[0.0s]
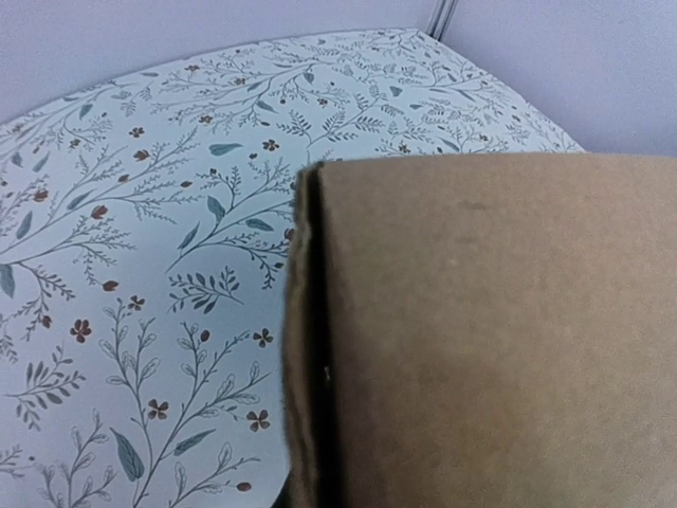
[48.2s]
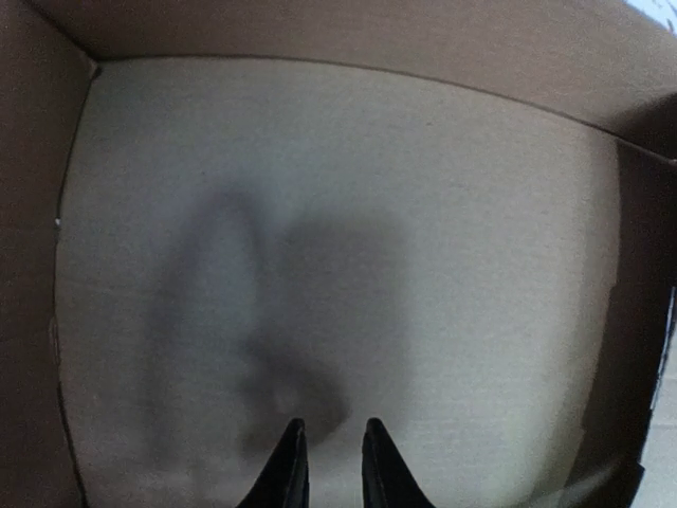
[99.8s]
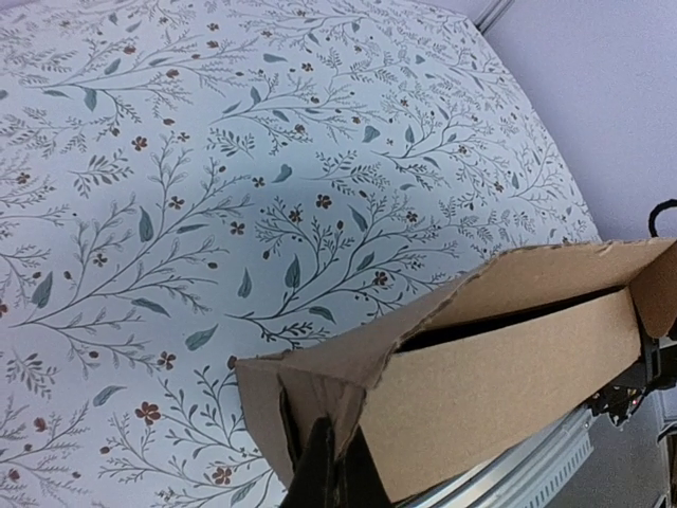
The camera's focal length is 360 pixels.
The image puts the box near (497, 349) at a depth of 143 mm.
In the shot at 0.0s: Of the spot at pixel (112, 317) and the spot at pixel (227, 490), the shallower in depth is the spot at pixel (227, 490).
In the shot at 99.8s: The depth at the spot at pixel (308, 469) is 67 mm.
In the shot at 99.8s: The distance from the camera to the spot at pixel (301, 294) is 321 mm.
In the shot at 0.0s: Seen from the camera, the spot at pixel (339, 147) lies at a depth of 356 mm.
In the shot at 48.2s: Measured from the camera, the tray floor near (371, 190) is 109 mm away.
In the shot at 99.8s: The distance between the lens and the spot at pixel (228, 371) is 274 mm.
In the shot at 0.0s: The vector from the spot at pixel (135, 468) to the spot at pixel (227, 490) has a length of 57 mm.
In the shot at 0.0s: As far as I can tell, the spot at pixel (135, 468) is 162 mm from the camera.
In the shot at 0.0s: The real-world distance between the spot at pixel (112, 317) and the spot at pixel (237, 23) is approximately 432 mm.
